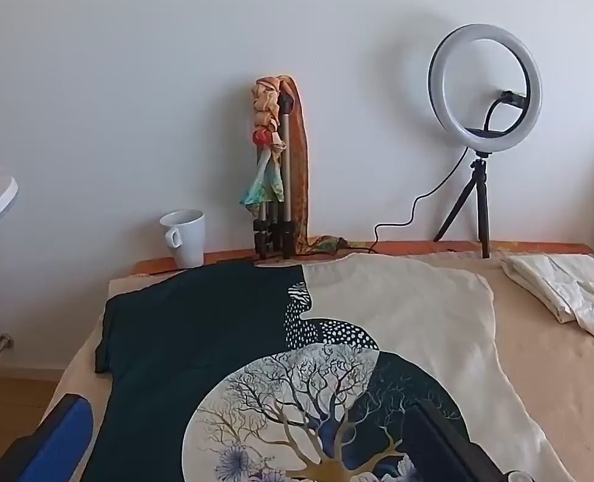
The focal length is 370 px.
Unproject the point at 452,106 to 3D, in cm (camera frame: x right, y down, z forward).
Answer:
(32.7, -28.2, 69.3)

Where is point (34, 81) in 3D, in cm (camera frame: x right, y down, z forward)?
(-50.2, -34.4, 56.4)

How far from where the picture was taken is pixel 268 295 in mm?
574

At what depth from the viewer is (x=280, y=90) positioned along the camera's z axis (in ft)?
1.997

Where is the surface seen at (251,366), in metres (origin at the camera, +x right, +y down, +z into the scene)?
(-0.053, 0.150, 0.425)

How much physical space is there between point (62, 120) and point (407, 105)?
67.7cm

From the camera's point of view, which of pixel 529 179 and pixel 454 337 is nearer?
pixel 454 337

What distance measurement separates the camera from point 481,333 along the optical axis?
0.454 m

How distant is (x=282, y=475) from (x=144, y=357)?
0.241 meters

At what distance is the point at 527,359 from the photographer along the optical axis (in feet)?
1.385

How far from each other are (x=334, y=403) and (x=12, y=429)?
2.828ft

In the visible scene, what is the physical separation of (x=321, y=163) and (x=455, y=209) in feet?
1.015

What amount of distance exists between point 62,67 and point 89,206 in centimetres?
30.2

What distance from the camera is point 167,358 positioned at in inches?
17.01

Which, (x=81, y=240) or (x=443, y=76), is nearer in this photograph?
(x=443, y=76)

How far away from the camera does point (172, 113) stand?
25.22 inches

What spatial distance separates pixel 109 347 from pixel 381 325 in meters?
0.375

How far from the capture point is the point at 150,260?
2.425ft

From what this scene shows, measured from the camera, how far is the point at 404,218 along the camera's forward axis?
0.783 metres

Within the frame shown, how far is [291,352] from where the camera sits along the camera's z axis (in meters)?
0.451

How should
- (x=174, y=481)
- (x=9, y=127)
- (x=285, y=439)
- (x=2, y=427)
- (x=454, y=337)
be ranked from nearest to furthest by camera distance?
1. (x=174, y=481)
2. (x=285, y=439)
3. (x=454, y=337)
4. (x=9, y=127)
5. (x=2, y=427)

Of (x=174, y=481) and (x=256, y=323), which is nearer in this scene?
(x=174, y=481)

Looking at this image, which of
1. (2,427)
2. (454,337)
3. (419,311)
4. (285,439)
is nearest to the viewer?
(285,439)
